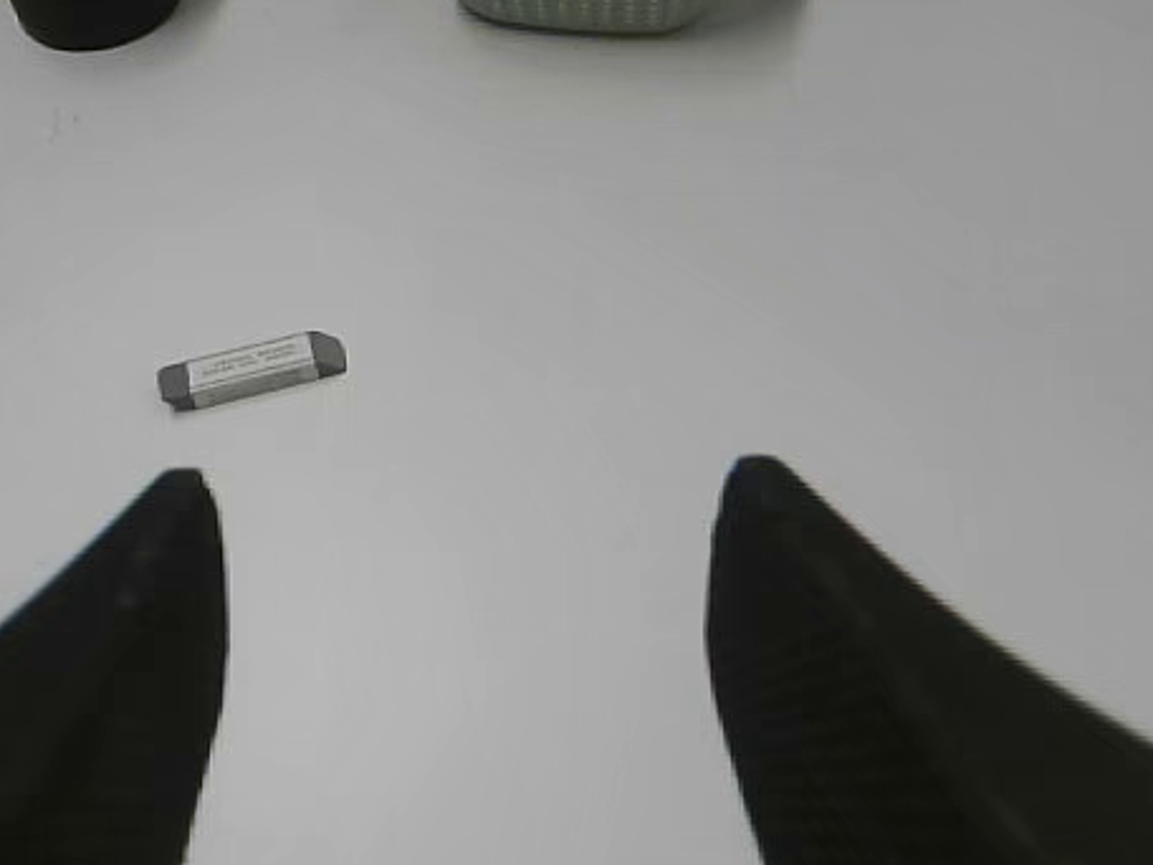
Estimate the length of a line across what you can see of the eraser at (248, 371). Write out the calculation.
Physical span ≈ 6.4 cm
Edges: (160, 393), (342, 348)
Span in pixels = sqrt((342 - 160)^2 + (393 - 348)^2) = 187 px
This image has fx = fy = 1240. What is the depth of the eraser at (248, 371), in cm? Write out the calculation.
Depth = focal length * physical span / span in pixels = 1240 * 6.4 / 187 = 42.4 cm
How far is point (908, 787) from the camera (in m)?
0.074
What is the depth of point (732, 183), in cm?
48.8
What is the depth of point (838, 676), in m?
0.087
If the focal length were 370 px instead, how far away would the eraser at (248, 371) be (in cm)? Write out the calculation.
Depth = focal length * physical span / span in pixels = 370 * 6.4 / 187 = 12.7 cm
